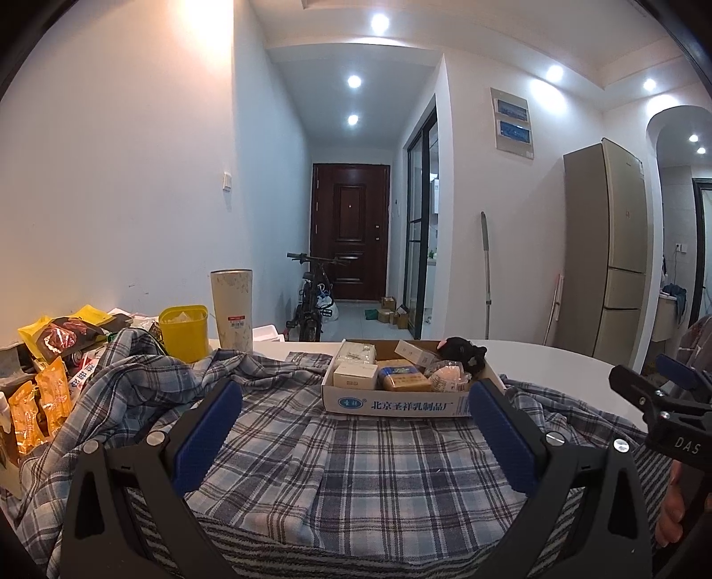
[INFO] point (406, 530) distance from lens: 16.3 centimeters
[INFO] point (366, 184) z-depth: 403.9 centimeters
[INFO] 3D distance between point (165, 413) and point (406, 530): 30.3 centimeters
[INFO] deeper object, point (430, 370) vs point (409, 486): Point (430, 370)
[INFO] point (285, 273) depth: 271.2 centimeters
